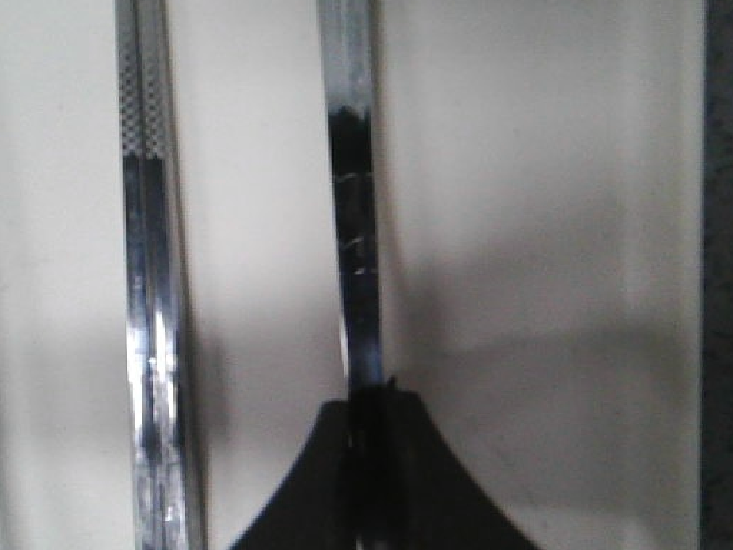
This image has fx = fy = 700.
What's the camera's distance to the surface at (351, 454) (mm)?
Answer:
94
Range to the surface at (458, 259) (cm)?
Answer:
12.5
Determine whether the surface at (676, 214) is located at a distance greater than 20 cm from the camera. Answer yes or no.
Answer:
No
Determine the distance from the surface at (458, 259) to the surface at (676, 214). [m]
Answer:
0.037
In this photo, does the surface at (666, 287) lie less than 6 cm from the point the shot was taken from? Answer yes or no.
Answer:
No
